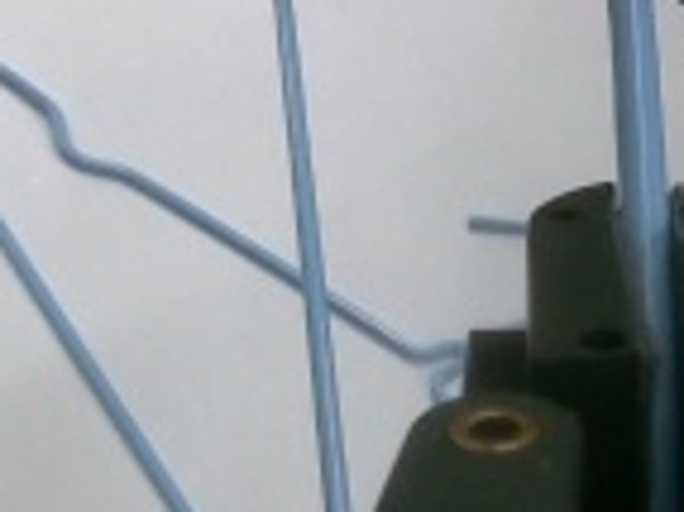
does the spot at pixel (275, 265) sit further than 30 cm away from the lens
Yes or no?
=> yes
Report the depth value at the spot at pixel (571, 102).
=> 50.1 cm
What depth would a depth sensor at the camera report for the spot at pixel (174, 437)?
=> 33.4 cm
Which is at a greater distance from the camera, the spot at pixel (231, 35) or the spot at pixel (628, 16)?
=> the spot at pixel (231, 35)
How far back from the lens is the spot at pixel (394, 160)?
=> 44.4 cm
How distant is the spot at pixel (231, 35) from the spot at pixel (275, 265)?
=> 13.1 cm
